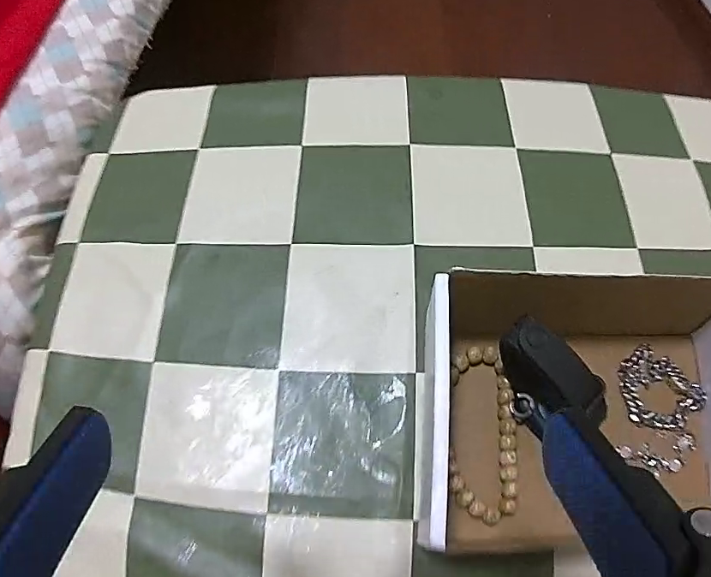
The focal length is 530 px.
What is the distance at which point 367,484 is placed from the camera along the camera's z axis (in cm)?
25.7

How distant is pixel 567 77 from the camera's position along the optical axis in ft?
3.208

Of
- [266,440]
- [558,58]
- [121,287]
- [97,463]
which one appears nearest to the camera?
[97,463]

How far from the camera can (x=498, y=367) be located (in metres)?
0.274

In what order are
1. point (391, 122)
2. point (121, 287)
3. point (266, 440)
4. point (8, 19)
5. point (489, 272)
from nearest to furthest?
point (489, 272), point (266, 440), point (121, 287), point (391, 122), point (8, 19)

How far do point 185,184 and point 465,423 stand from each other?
0.237 meters

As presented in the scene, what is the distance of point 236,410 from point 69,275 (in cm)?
15.1

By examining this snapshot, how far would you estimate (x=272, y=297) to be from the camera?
11.94 inches

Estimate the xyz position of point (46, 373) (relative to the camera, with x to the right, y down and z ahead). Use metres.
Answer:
(-0.190, 0.056, 0.284)

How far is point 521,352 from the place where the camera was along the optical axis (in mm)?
232

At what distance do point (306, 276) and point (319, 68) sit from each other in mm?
822

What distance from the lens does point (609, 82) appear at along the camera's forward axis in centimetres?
97.2

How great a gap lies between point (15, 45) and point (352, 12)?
0.873 m

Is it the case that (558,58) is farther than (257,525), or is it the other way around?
(558,58)

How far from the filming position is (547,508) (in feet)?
0.804

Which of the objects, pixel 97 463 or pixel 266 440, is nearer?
pixel 97 463

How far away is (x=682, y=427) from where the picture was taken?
0.255m

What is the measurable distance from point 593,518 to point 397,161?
0.947 ft

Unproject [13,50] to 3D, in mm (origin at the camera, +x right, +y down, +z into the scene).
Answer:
(-316, -218, 376)

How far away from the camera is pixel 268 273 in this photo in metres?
0.310

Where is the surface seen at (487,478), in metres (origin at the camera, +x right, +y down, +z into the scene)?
(0.069, 0.099, 0.254)

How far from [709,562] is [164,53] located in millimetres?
1244

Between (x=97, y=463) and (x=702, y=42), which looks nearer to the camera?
(x=97, y=463)
